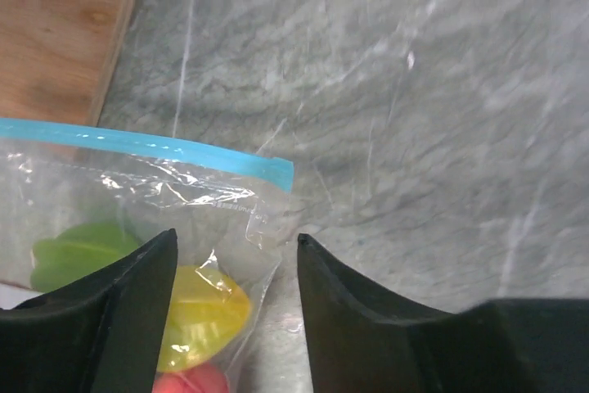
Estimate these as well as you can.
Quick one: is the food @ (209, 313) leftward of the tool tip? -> yes
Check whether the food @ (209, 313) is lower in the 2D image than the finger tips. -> Yes.
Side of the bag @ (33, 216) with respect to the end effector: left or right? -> For the bag @ (33, 216), it's left.
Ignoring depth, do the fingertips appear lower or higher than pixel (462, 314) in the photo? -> In the photo, the fingertips appear higher than pixel (462, 314).
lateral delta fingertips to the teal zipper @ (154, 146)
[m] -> Should be 0.05 m left.
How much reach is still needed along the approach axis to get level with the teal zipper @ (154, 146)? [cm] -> 8 cm.
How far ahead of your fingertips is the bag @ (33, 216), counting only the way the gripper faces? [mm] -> 109 mm forward.
